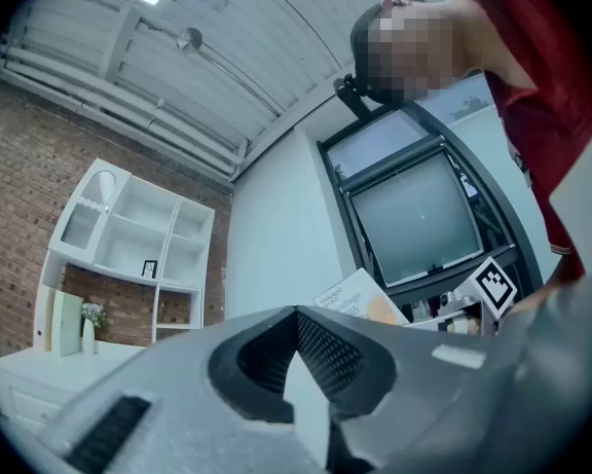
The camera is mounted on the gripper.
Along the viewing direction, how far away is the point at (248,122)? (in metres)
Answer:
around 1.488 m
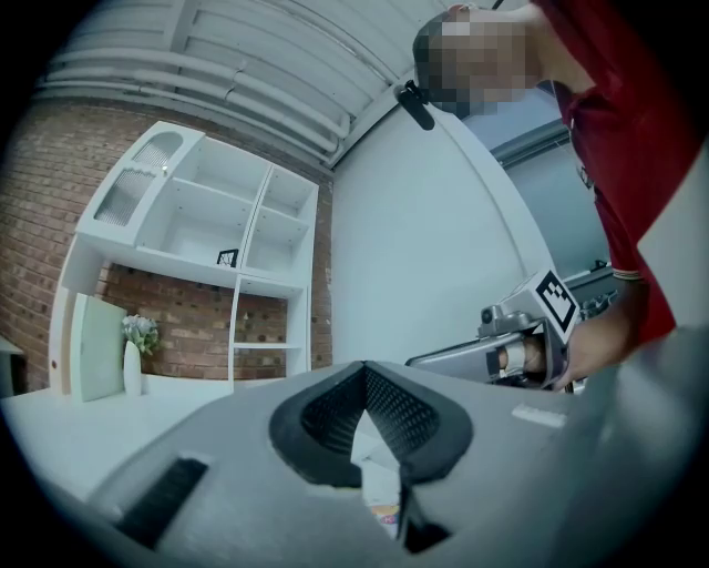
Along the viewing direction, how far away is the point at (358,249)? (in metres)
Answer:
around 1.065 m
